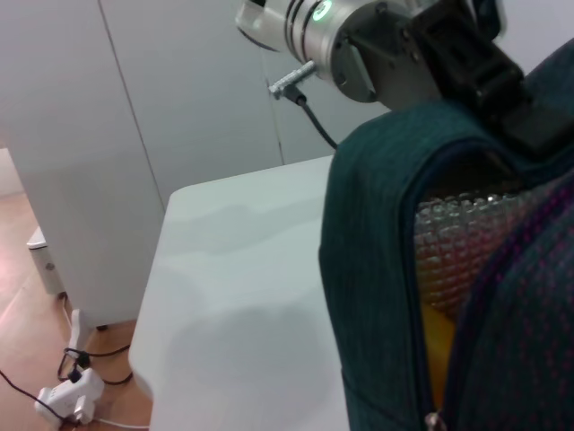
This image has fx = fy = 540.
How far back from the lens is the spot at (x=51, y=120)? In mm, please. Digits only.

1493

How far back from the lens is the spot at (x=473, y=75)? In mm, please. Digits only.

219

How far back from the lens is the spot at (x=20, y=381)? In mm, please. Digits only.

1755

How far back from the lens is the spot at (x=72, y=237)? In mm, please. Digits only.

1667

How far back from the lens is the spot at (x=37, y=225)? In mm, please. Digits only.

3024

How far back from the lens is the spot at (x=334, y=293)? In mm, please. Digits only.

197

